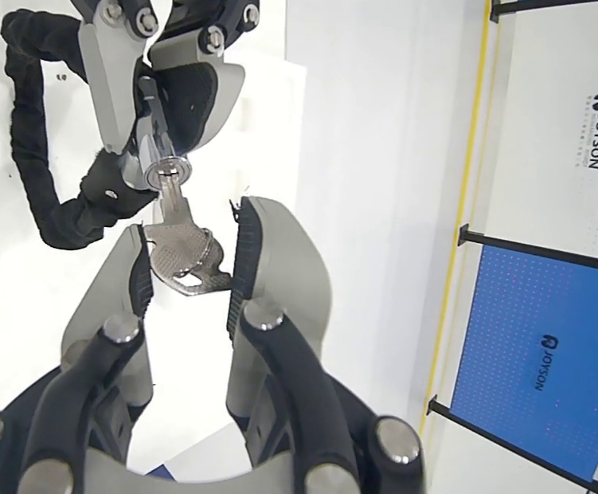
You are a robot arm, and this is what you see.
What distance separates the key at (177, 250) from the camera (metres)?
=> 0.123 metres
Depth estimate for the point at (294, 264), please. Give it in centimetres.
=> 10.5 centimetres
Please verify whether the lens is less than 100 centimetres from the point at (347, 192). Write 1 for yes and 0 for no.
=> 0
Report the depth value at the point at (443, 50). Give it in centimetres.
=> 215.5 centimetres
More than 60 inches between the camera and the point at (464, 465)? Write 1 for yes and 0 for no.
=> 1
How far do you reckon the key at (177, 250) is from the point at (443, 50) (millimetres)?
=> 2426 millimetres
